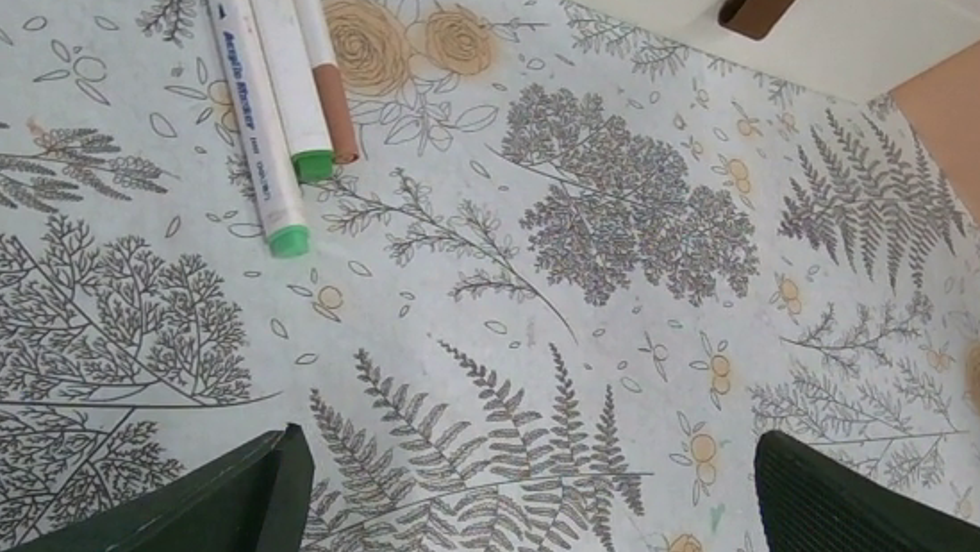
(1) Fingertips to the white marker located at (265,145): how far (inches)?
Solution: approximately 5.5 in
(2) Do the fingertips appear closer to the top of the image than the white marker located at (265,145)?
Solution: no
